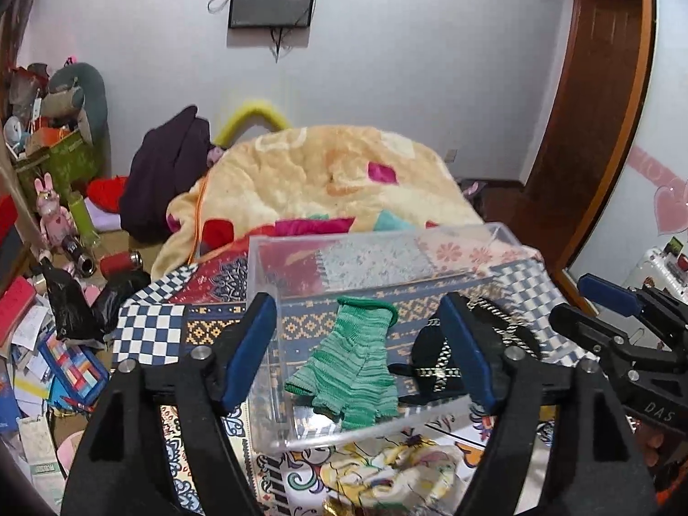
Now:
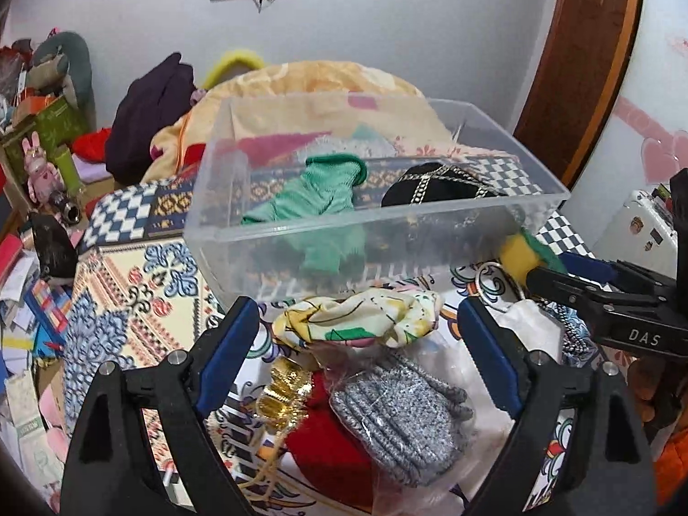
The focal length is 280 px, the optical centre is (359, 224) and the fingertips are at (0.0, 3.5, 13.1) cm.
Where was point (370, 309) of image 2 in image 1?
[407, 494]
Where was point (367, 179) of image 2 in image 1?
[397, 318]
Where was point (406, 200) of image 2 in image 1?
[434, 358]
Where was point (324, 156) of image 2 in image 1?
[356, 296]
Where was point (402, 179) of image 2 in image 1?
[430, 324]
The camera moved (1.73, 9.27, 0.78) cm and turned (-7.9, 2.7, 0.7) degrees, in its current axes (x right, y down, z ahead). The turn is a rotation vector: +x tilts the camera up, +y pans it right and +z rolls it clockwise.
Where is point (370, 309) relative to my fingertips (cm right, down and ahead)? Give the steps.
Match in image 1: (407, 494)
Lens distortion: too large to triangulate
Depth ≈ 10.3 cm
Right of the camera = (x - centre x) · depth / focal length = (370 - 359) · 10.3 / 280 = 0.4 cm
Down from the camera = (y - centre y) · depth / focal length = (309 - 224) · 10.3 / 280 = 3.1 cm
From the fingertips = (right, down, depth) - fingertips = (0.4, 3.1, 10.3) - (0.0, 3.5, 13.1) = (0.4, -0.4, -2.8) cm
Between the fingers? maybe
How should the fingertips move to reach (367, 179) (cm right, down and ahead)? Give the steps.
Match in image 1: (397, 318)
Lens distortion: small
Without the rotation = (397, 318) rotated by (7.9, -2.7, -0.7) degrees = (383, 276)
Parallax in y = 276 - 179 = 97 px
Pixels from centre = 276 - 224 = 52 px
Depth = (focal length · move down - pixels from centre · move ahead) / parallax = (280 · 9.27 - 52 · 0.78) / 97 = (2595.6 - 40.56) / 97 = 2555.04 / 97 = 26.3 cm
Right of the camera = (x - centre x) · depth / focal length = (367 - 359) · 26.3 / 280 = 0.8 cm
Down from the camera = (y - centre y) · depth / focal length = (179 - 224) · 26.3 / 280 = -4.2 cm
From the fingertips = (right, down, depth) - fingertips = (0.8, -4.2, 26.3) - (0.0, 3.5, 13.1) = (0.8, -7.7, 13.2) cm
Between the fingers? no
